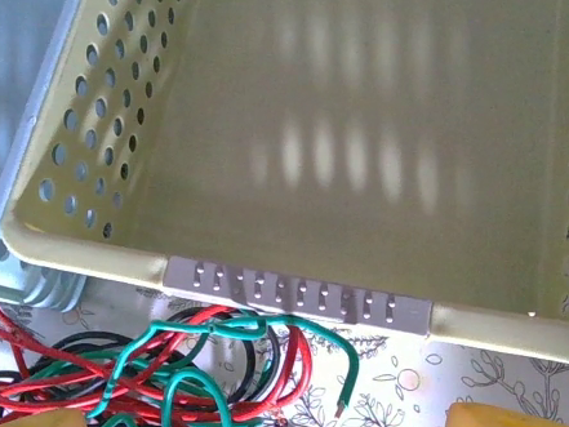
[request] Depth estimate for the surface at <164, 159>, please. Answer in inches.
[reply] Approx. 10.0 inches.
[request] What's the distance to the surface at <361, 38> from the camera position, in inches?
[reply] Approx. 10.5 inches.
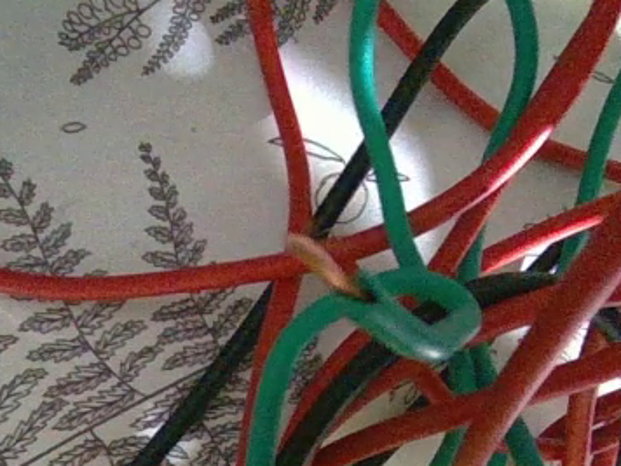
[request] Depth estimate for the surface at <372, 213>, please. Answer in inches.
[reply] Approx. 4.2 inches.
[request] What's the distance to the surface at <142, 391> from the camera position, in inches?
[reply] Approx. 3.7 inches.
